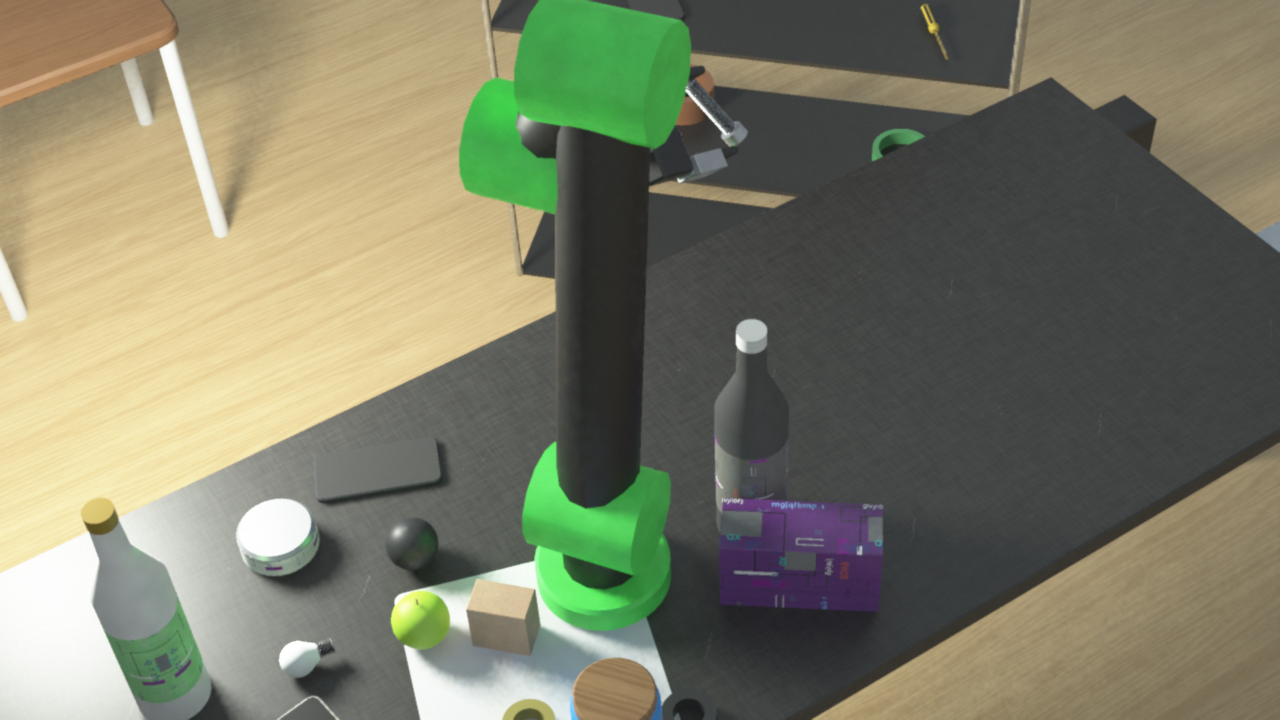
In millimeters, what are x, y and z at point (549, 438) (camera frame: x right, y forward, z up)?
(-103, 2084, -90)

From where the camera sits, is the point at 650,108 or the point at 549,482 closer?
the point at 650,108

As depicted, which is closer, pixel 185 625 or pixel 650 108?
pixel 650 108

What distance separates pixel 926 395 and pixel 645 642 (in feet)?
1.520

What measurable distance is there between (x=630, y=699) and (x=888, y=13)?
1.429 metres

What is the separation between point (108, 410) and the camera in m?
3.024

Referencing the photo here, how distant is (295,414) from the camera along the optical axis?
2999 millimetres

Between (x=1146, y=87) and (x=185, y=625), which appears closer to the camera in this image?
(x=185, y=625)

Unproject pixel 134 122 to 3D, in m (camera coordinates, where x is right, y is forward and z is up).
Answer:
(-0.980, 3.536, 0.460)

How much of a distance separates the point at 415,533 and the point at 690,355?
42.2cm

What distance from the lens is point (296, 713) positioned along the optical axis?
183.9 centimetres

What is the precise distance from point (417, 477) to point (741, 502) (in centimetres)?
38.8

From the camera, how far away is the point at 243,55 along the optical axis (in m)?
3.666

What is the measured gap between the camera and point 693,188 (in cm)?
333.4

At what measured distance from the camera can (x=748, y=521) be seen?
6.121 feet

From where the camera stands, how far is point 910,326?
85.77 inches

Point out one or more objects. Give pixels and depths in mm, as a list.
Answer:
- bolt (716, 113): 1890 mm
- ball (412, 543): 1926 mm

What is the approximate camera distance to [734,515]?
6.141ft
